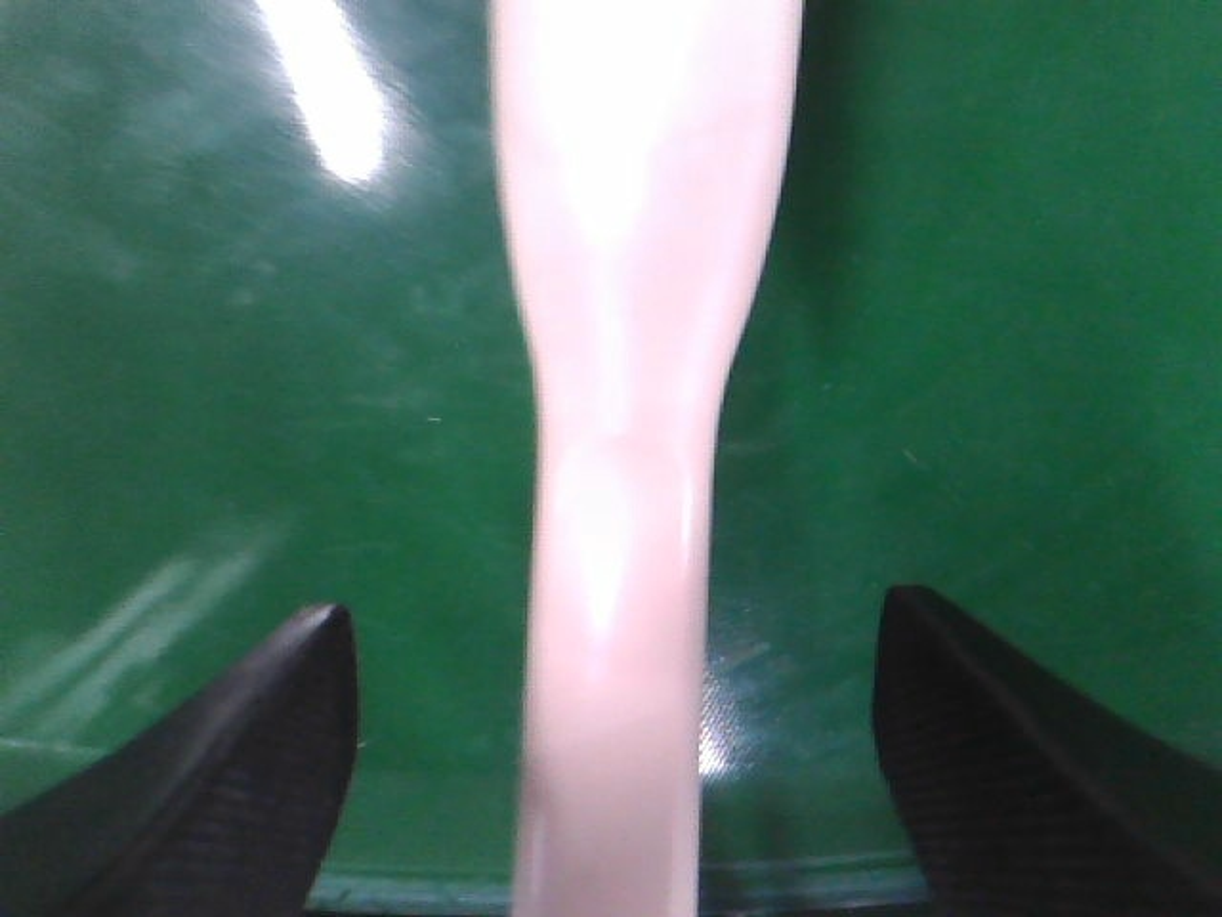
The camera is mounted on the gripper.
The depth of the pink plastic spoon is 120 millimetres.
